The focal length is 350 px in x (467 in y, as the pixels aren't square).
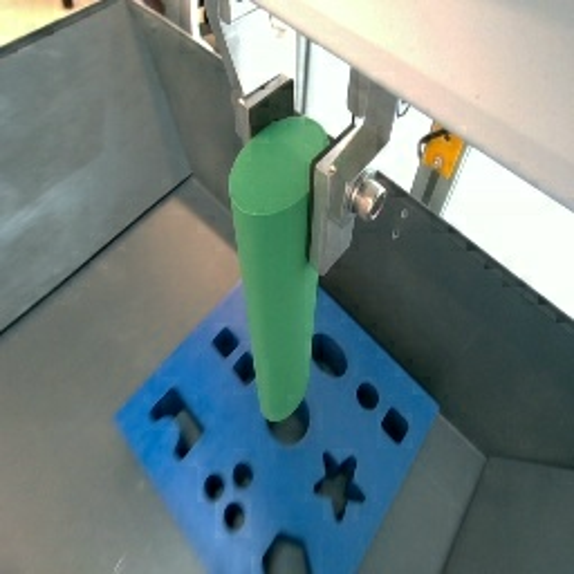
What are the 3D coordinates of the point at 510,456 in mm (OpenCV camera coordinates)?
(239, 132, 360)

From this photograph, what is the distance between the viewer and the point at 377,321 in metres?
0.42

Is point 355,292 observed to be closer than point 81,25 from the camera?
Yes

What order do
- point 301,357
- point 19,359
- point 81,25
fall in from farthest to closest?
point 81,25 → point 19,359 → point 301,357

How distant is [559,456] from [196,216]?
0.47m

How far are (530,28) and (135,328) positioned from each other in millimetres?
441

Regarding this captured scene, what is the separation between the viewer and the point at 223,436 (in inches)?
13.02

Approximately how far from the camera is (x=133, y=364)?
1.352 ft

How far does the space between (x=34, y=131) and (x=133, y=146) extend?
0.12m

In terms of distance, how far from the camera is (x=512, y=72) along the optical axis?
60 mm

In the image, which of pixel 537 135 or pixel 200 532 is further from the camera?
pixel 200 532

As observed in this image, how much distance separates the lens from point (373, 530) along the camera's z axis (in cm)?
30.0

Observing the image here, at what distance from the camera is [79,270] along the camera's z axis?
1.530ft

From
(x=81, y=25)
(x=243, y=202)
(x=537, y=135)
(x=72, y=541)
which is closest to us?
(x=537, y=135)

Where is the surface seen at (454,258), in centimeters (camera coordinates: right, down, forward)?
(16.6, -2.0, 33.3)

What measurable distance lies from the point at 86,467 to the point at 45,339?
0.14 metres

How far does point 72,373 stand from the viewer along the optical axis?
404 millimetres

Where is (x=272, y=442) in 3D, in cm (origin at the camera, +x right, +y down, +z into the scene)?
(-0.8, 11.0, 32.9)

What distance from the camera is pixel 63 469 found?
0.36m

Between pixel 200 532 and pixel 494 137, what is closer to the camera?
pixel 494 137

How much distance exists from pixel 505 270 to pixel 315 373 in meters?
0.19

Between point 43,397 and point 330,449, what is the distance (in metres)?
0.32

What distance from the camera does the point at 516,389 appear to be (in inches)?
13.09
